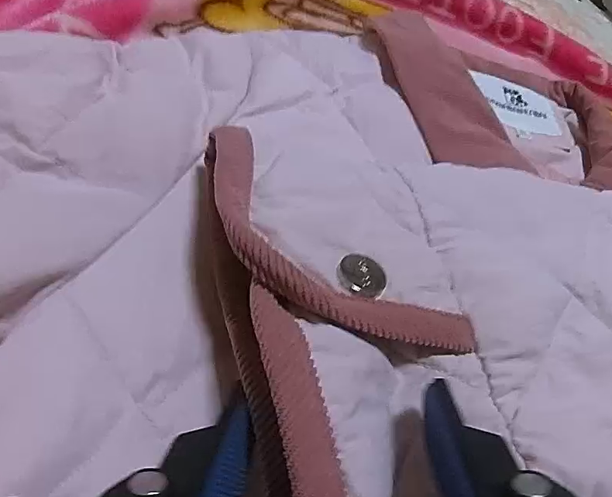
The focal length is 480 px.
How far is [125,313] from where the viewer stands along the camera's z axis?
0.426 feet

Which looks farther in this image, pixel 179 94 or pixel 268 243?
pixel 179 94

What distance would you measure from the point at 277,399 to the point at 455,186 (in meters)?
0.121

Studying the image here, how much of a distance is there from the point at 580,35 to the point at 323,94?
0.734 meters

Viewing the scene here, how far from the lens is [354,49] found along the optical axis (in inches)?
10.48

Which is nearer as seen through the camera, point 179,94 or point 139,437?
point 139,437

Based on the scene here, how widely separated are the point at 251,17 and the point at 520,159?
21.7 cm

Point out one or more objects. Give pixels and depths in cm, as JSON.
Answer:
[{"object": "white label", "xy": [514, 106], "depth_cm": 31.7}, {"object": "metal snap", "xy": [359, 275], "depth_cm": 13.5}, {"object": "pale pink quilted jacket", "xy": [45, 221], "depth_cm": 13.5}]

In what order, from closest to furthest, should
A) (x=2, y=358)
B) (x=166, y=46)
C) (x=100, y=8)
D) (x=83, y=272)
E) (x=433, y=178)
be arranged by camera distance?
(x=2, y=358) → (x=83, y=272) → (x=433, y=178) → (x=166, y=46) → (x=100, y=8)

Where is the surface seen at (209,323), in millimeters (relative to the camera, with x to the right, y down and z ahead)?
(-29, 22, 139)

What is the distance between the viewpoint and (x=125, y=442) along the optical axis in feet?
0.357

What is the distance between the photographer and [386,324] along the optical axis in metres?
0.125

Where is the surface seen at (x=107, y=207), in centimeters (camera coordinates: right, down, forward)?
(-6.6, -1.4, 14.9)

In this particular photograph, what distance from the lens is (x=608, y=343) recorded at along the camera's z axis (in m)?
0.154

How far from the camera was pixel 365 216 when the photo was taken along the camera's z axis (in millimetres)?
155

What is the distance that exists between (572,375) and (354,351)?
0.081 m

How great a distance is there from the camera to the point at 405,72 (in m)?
0.257

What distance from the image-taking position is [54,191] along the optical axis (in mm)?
144
